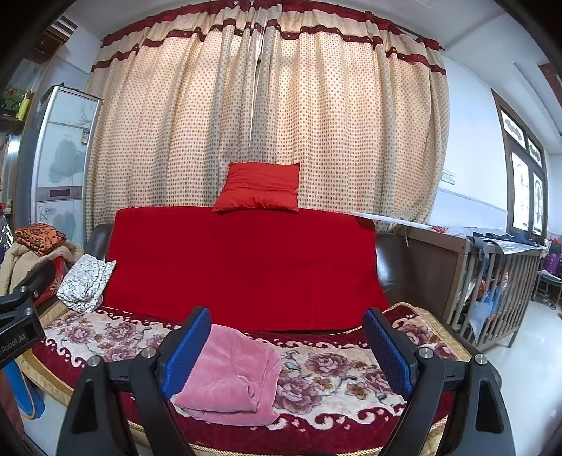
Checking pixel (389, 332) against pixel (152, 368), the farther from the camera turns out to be pixel (389, 332).
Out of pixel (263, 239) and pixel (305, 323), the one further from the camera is pixel (263, 239).
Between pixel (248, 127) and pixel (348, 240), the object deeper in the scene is pixel (248, 127).
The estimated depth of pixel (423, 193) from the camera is 120.9 cm.
